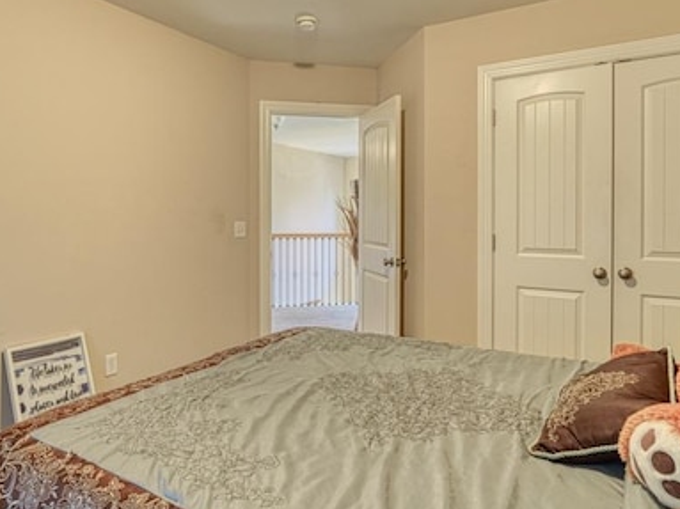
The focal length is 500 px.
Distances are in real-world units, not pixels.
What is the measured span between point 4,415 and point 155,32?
2286 mm

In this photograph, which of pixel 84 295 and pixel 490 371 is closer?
pixel 490 371

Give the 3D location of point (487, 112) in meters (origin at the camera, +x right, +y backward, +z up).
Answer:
(0.85, -2.94, 0.84)

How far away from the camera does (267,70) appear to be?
148 inches

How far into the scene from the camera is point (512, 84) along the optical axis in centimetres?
289

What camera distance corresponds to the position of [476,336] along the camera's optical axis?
121 inches

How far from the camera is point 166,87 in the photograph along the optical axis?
121 inches

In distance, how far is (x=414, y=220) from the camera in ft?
10.9

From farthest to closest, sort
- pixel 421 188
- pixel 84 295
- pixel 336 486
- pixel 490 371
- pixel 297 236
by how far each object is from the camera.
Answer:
1. pixel 297 236
2. pixel 421 188
3. pixel 84 295
4. pixel 490 371
5. pixel 336 486

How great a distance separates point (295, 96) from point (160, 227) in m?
1.50

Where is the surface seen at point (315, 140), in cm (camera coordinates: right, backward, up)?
(-39, -733, 171)

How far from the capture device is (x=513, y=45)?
2860mm

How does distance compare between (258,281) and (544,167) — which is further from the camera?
(258,281)

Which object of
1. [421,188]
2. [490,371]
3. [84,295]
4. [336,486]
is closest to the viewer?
[336,486]

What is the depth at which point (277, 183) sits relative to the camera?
25.8 ft

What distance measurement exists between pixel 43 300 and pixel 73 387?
0.49 metres

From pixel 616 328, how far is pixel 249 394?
6.98 ft

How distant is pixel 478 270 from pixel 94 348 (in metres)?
2.24

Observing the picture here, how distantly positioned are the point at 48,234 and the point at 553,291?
2705 mm

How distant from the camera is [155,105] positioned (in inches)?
118

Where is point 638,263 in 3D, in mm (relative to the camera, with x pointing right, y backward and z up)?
(1503, -2661, -34)

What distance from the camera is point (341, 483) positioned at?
1.00 metres
